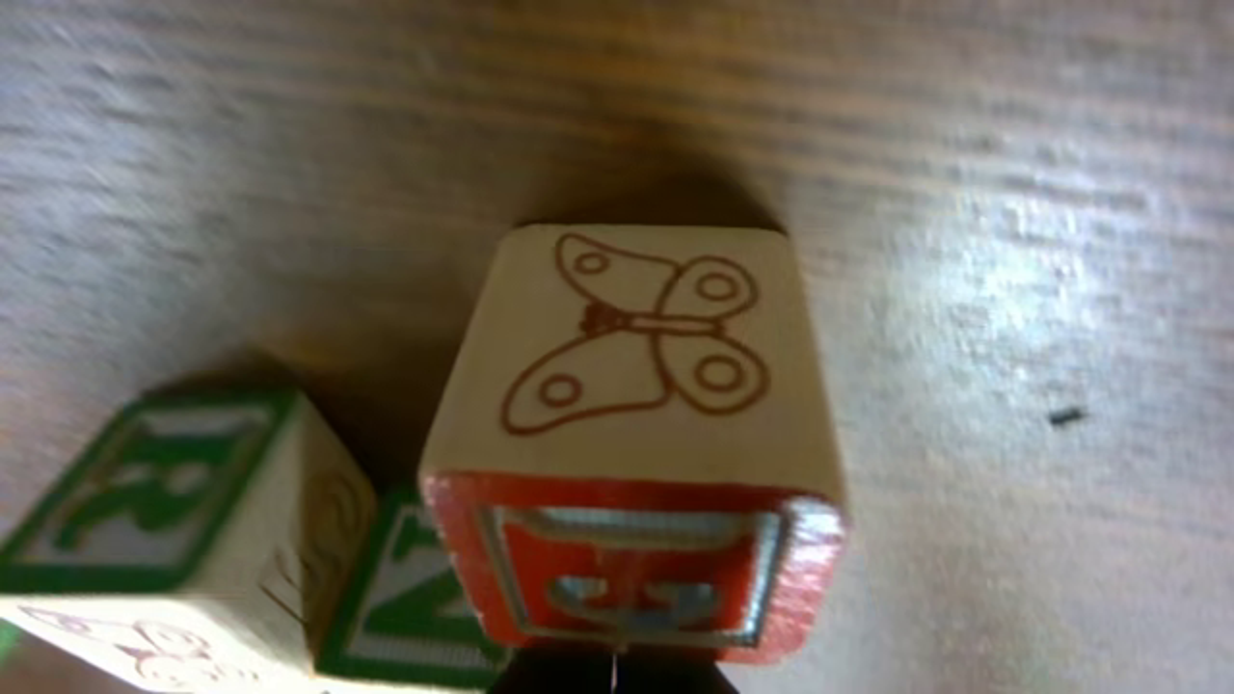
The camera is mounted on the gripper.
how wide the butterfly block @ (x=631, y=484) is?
3.0 cm.
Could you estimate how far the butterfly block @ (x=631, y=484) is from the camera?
4.4 cm.
